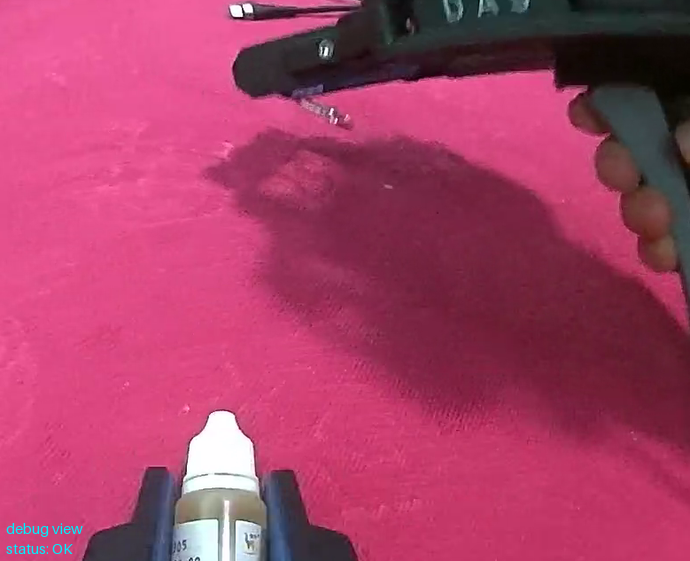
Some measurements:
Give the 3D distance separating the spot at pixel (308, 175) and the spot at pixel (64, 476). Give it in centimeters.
14.6 cm.
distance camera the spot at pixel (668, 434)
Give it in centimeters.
17.3 cm.
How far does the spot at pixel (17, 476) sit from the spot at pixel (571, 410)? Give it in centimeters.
16.9 cm.
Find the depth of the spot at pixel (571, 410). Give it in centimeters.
16.8 cm.
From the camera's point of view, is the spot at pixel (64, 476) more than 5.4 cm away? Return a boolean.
True
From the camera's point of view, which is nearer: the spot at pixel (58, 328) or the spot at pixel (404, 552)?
The spot at pixel (404, 552).
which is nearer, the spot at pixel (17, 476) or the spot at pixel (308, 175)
The spot at pixel (17, 476).
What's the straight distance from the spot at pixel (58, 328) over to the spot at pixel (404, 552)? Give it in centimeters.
11.7 cm.
